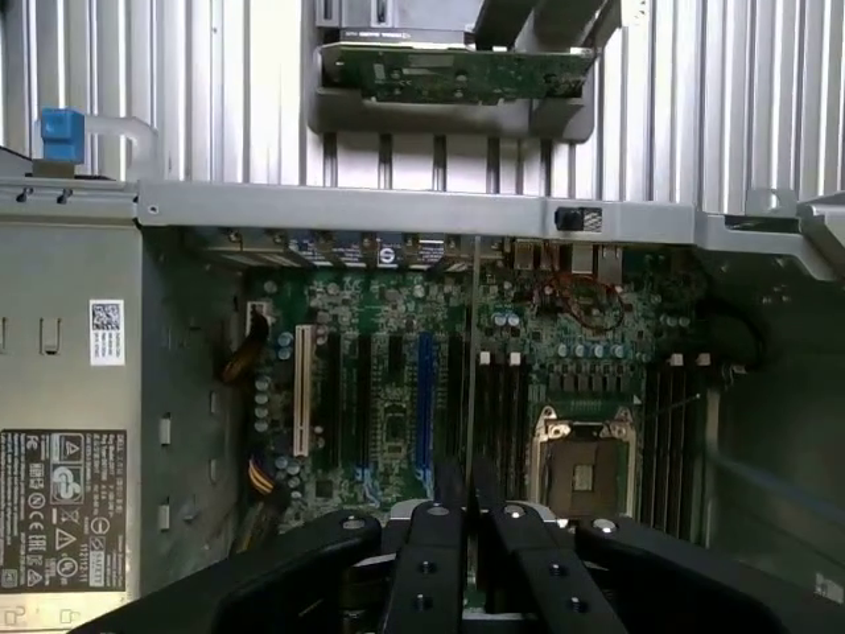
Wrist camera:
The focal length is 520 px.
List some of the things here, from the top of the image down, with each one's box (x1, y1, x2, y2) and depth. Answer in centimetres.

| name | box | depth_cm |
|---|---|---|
| green circuit board | [322, 44, 594, 104] | 31.8 |
| blue plastic latch | [41, 108, 84, 165] | 20.1 |
| green circuit board | [248, 252, 704, 528] | 35.2 |

